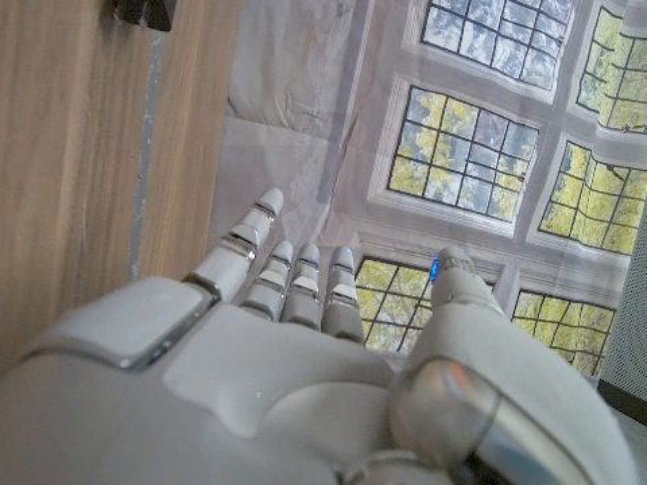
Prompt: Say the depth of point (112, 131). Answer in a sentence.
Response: The distance between the lens and point (112, 131) is 19.4 centimeters.

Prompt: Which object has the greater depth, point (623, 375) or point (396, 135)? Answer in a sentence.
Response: Ranking point (623, 375) and point (396, 135) by depth, the farther comes out as point (623, 375).

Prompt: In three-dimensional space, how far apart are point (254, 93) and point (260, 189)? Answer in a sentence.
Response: The actual distance between point (254, 93) and point (260, 189) is close to 14.2 centimeters.

